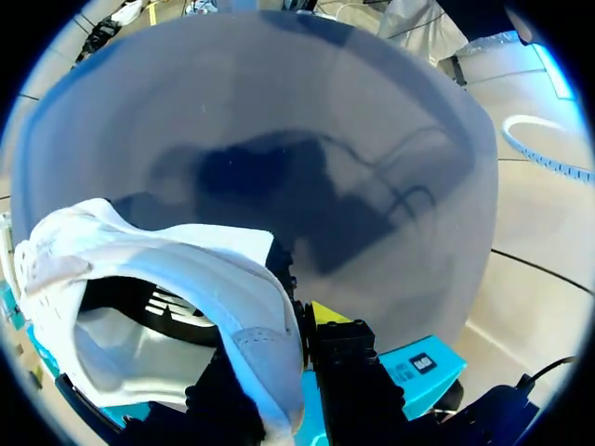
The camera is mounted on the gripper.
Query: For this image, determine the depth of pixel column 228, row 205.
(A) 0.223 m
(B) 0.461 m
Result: A
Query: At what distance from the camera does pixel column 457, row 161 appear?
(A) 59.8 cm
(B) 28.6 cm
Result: B
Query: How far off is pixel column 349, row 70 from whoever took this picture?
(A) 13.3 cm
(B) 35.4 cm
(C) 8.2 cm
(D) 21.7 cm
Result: D
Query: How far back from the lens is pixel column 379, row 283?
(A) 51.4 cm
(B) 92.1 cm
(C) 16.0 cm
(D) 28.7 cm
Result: D
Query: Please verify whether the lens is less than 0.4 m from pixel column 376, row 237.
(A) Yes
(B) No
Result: A
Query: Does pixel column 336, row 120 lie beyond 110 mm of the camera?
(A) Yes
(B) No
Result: A
